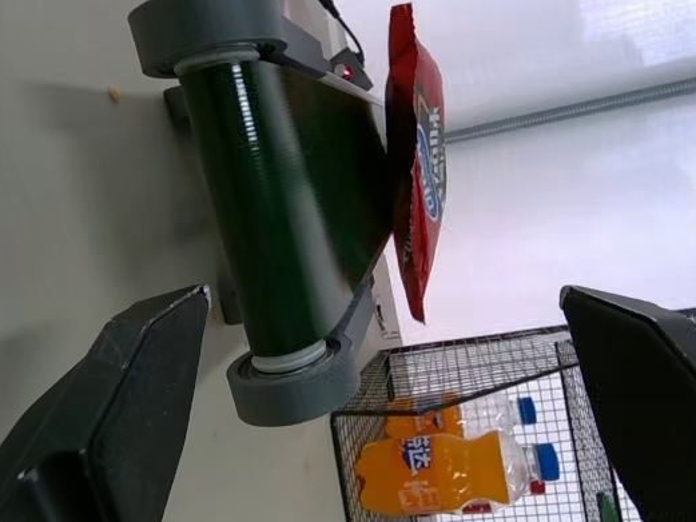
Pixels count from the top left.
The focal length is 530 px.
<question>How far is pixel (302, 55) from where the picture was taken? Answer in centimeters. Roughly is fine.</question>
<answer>16 centimeters</answer>
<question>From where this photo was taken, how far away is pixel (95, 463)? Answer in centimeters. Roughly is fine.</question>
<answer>6 centimeters</answer>
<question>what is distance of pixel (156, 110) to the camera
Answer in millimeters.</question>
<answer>214 millimeters</answer>
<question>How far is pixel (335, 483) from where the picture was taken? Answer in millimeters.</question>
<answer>360 millimeters</answer>
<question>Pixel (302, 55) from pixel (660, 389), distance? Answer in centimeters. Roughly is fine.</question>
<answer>14 centimeters</answer>
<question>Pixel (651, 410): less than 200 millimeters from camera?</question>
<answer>yes</answer>
